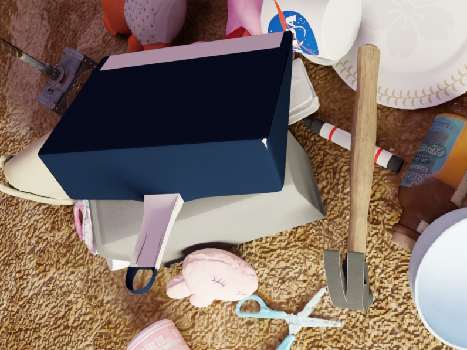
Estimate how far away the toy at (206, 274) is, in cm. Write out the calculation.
Edges: (165, 289), (255, 271)
Real span ~ 11.1 cm
Apparent span = sqrt((255 - 165)**2 + (289 - 271)**2) = 92 px
Focal length ~ 540 px
Depth = focal length * real span / apparent span = 540 * 11.1 / 92 = 65.2 cm
